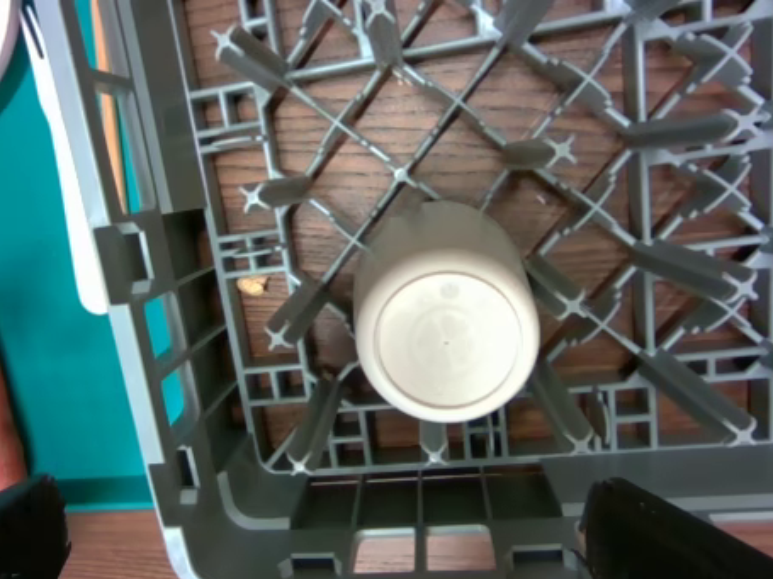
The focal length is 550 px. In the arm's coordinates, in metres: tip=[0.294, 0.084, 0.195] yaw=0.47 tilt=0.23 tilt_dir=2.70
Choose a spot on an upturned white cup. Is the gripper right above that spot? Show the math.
Upturned white cup: at (445, 331)
Spot straight below the gripper: (362, 349)
Error right in the image ≈ 0.025 m
Error up in the image ≈ 0.007 m
Image right, in the arm's axes = (cos(yaw), sin(yaw)) = (cos(0.47), sin(0.47)) = (0.892, 0.453)
Image up, in the arm's axes = (-sin(yaw), cos(yaw)) = (-0.453, 0.892)
Move = error right · image right + error up · image up = 0.025 · (0.892, 0.453) + 0.007 · (-0.453, 0.892) = (0.019, 0.018) m
Target = tip + move = (0.294, 0.084) + (0.019, 0.018) = (0.313, 0.102) m
Distance to move = √(0.019² + 0.018²) = 0.026 m
Lined up (within 0.02 m)? 0.026 ≥ 0.02, so no
